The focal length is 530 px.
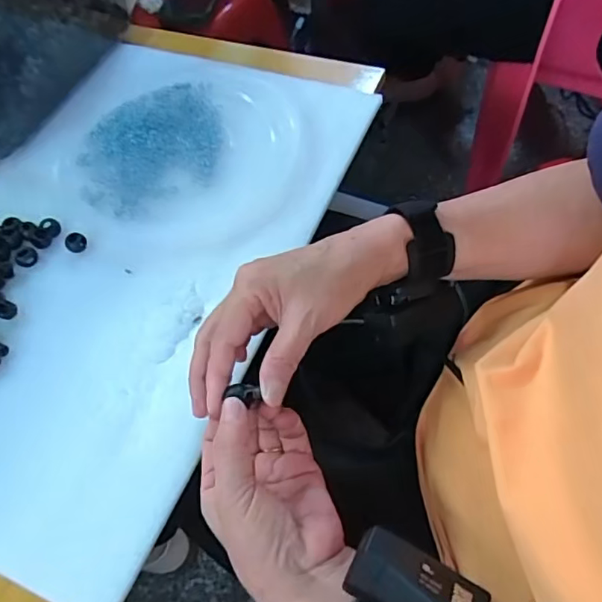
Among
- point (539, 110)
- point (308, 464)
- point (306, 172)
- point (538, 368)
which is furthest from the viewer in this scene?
point (539, 110)

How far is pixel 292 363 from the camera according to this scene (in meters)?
0.329

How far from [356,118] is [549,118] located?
88.8 centimetres

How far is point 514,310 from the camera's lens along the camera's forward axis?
404mm

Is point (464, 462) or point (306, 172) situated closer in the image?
point (464, 462)

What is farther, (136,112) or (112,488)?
(136,112)

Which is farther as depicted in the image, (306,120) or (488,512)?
(306,120)

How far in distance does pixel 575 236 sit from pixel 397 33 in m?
0.672

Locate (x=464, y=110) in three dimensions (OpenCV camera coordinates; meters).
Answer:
(0.392, -0.455, 1.259)

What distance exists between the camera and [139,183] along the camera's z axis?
0.537 meters

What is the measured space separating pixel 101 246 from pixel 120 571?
0.284m

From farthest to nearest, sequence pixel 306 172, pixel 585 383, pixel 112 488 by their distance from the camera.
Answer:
pixel 306 172
pixel 112 488
pixel 585 383

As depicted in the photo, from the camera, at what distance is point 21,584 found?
1.137 feet

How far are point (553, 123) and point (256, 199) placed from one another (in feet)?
3.316

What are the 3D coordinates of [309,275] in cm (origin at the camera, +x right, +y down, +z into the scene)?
(0.6, -1.6, 33.4)

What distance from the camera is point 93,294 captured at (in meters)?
0.477

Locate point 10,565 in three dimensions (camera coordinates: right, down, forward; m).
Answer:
(-0.194, 0.177, 0.354)

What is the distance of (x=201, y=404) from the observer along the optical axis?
0.346 meters

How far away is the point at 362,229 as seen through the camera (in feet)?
1.200

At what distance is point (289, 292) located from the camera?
333 millimetres

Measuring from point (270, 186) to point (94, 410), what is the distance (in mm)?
269

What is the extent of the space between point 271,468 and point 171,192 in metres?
0.302

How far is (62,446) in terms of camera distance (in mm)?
402
